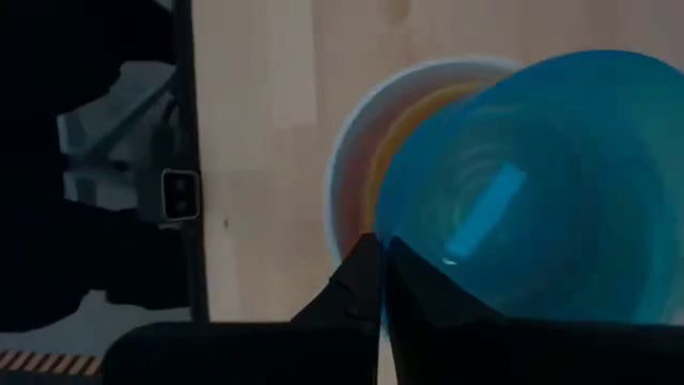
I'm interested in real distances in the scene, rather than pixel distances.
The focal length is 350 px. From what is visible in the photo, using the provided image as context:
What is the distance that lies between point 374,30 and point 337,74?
47 millimetres

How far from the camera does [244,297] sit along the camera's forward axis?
319 millimetres

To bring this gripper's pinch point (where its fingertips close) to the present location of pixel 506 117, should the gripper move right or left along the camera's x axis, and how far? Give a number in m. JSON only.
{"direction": "right", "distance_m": 0.052}

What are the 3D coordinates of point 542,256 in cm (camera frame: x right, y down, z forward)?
(8.2, 2.6, 14.4)

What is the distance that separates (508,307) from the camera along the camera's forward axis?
0.141 meters

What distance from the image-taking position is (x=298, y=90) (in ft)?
1.000

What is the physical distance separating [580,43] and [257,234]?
11.99 inches

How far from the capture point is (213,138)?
32.1 cm

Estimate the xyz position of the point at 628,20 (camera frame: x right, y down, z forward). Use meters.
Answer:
(0.211, -0.128, 0.255)

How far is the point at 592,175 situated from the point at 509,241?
41 millimetres

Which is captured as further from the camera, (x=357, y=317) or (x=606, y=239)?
(x=606, y=239)

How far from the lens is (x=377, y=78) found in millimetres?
291

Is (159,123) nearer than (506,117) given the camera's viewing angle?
No

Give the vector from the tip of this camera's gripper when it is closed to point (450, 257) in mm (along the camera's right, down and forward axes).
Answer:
(35, 9, 38)

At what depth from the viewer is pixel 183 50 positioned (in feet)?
1.059

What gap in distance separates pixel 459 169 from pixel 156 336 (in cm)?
12.6

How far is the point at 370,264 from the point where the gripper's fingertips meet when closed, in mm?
26

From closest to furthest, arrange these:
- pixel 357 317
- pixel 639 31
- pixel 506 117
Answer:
pixel 357 317 → pixel 506 117 → pixel 639 31

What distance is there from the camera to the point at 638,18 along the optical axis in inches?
9.98

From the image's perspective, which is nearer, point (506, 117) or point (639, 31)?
point (506, 117)

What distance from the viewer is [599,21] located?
25.9 cm

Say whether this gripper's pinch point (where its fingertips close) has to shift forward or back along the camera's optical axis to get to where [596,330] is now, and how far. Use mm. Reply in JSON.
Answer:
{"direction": "back", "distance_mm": 74}

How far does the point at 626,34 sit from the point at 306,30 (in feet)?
0.816

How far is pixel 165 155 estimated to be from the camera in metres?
0.311

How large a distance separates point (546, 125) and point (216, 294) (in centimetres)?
30.0

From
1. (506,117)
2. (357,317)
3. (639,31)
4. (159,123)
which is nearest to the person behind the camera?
(357,317)

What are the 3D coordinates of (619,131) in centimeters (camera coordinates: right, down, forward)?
(10.4, -2.4, 13.0)
